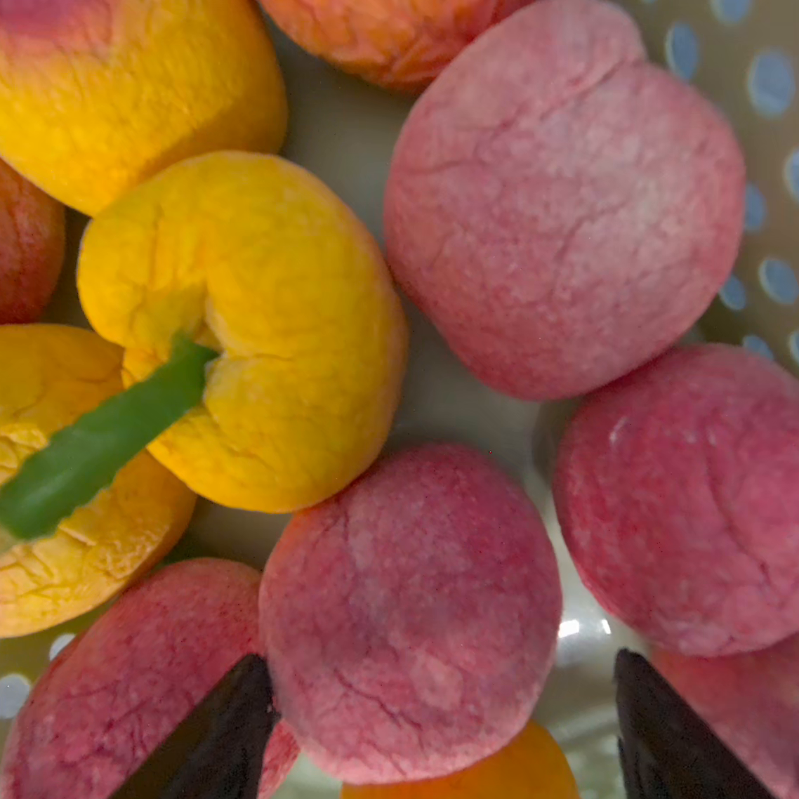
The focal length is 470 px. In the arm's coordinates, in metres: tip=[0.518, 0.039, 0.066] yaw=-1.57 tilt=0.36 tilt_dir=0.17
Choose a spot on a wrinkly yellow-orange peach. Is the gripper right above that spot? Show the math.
Wrinkly yellow-orange peach: pixel (97, 89)
Where the gripper would land: (443, 681)
Gap right in the picture: about -0.061 m
Gap up in the picture: about 0.104 m
Picture right, in the arm's axes = (cos(yaw), sin(yaw)) = (cos(-1.57), sin(-1.57)) = (0.001, -1.000)
Picture up, in the arm's axes = (-sin(yaw), cos(yaw)) = (1.000, 0.001)
Move = gap right * picture right + gap up * picture up = -0.061 * (0.001, -1.000) + 0.104 * (1.000, 0.001) = (0.104, 0.061) m
Target = tip + move = (0.518, 0.039) + (0.104, 0.061) = (0.622, 0.100) m
Length of the move = sqrt(0.104^2 + 0.061^2) = 0.121 m
Lined up (within 0.02 m)? 0.121 >= 0.02, so no
